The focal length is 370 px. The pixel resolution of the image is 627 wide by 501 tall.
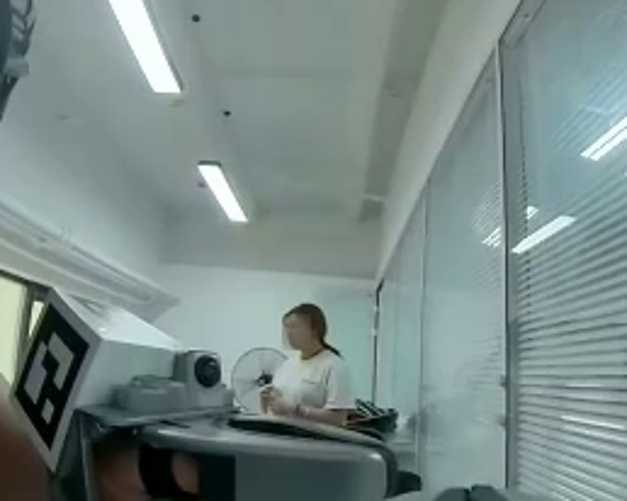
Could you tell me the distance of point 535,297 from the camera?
758 mm

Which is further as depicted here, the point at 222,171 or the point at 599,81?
the point at 222,171

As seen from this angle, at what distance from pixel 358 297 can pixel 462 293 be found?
3985 mm

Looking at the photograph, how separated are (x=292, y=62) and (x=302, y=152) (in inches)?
50.13

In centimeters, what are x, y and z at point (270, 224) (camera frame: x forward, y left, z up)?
(566.9, 61.5, 36.8)

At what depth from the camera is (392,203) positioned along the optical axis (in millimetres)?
4001

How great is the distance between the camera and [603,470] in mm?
429

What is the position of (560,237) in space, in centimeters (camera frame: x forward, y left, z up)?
(68.7, -53.0, 4.5)

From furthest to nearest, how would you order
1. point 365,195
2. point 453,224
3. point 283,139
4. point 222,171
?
point 365,195 → point 283,139 → point 222,171 → point 453,224

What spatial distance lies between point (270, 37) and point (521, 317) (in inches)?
110.02

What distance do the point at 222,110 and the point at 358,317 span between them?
3.076 m

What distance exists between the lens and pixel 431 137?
2223 mm

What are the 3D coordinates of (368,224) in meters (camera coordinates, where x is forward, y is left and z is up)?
(5.514, -0.783, 0.384)

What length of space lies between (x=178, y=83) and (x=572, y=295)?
256.0cm

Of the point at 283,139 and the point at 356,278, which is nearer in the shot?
the point at 283,139

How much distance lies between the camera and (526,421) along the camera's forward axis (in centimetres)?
72.2

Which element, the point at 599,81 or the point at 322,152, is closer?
the point at 599,81

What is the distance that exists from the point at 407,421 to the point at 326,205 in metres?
3.591

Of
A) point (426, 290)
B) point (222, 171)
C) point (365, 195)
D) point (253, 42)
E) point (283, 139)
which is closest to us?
point (426, 290)

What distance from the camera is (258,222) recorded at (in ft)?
18.696

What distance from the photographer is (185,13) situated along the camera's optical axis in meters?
2.639

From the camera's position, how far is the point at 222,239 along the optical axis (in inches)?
224.49

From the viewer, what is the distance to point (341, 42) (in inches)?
107.83
